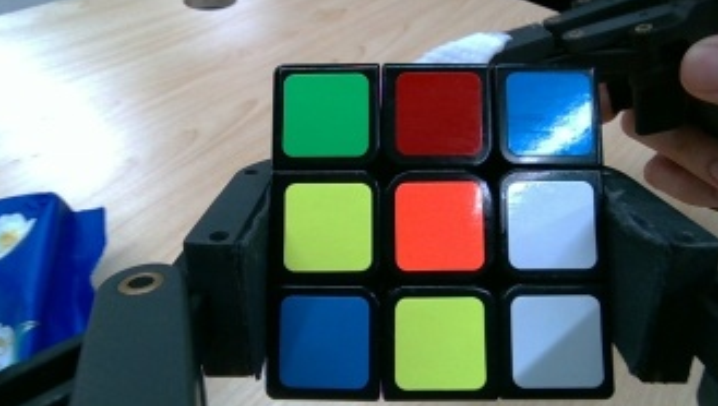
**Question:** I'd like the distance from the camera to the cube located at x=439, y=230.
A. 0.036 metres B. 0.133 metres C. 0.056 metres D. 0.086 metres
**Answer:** D

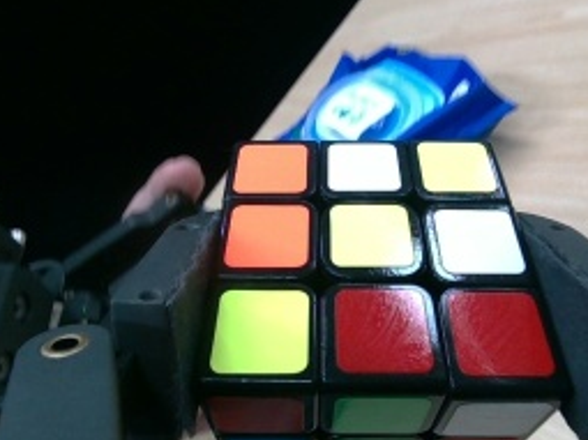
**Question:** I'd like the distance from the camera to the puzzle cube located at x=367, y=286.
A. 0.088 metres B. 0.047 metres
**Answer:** A

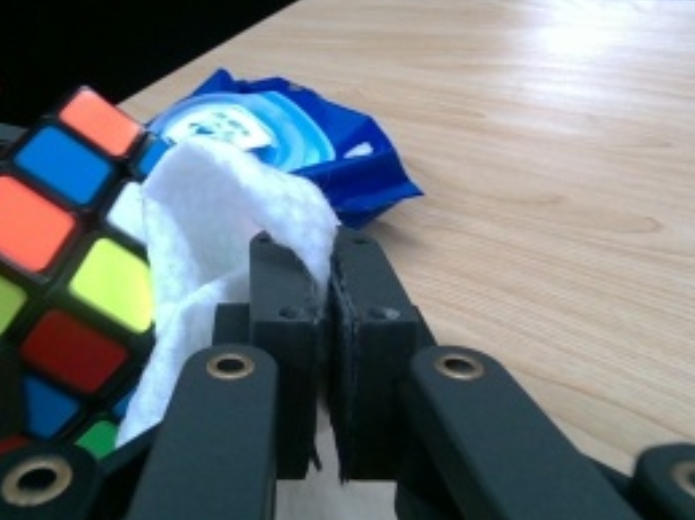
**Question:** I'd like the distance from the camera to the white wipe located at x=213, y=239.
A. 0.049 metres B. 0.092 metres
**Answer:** B

